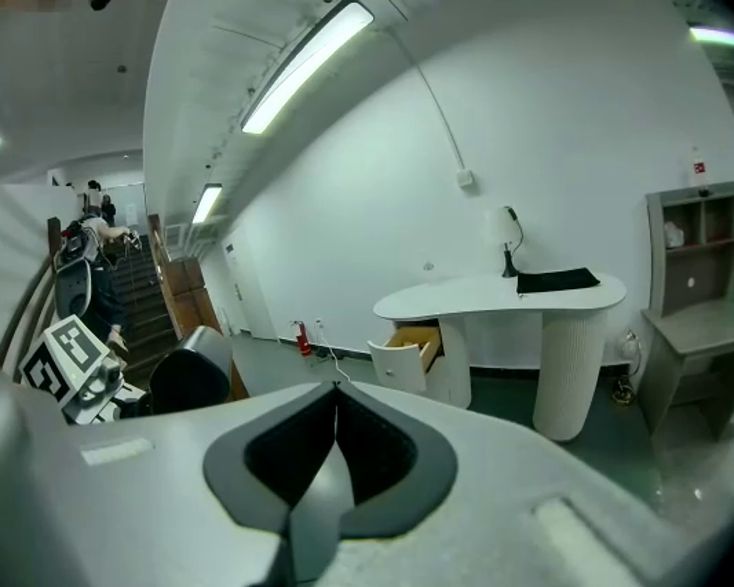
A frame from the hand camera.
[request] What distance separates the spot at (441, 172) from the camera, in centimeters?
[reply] about 110.5cm
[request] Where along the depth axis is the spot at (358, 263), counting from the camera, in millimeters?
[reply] about 1706mm
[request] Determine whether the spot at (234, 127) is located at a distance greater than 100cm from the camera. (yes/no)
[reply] yes
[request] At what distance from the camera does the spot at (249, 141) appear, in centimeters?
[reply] about 169.4cm
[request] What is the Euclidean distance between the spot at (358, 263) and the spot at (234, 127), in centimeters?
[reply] about 173.2cm
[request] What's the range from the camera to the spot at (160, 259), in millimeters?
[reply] about 1776mm
